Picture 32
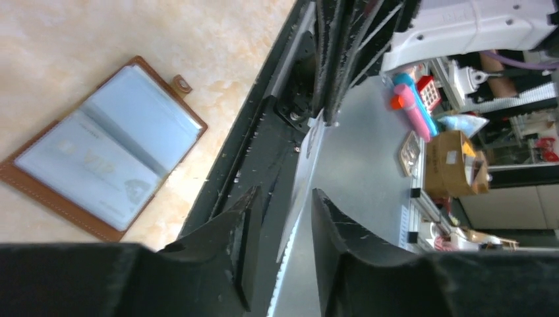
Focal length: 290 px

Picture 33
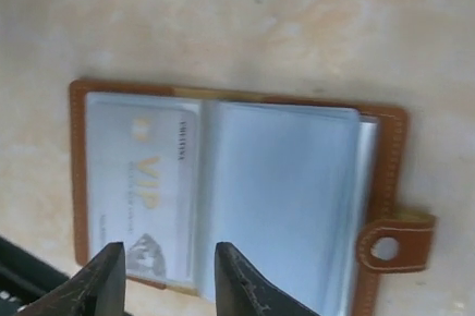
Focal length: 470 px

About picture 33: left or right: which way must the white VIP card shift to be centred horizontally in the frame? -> Right
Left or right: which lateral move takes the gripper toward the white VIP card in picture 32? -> Left
